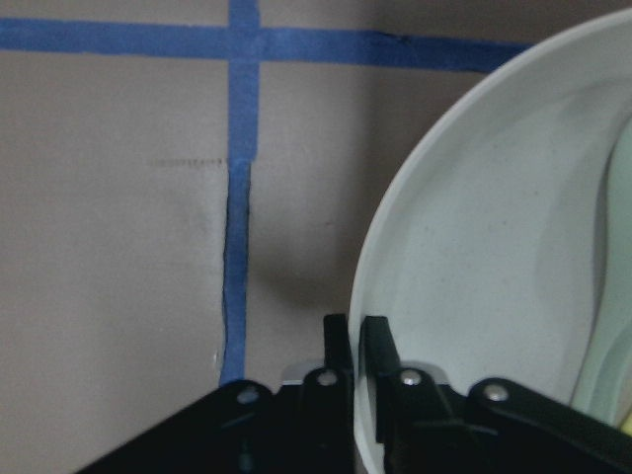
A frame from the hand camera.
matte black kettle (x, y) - not in view
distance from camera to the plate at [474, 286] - 156 mm
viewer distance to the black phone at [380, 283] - can't see any black phone
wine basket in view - false
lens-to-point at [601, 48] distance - 122 mm
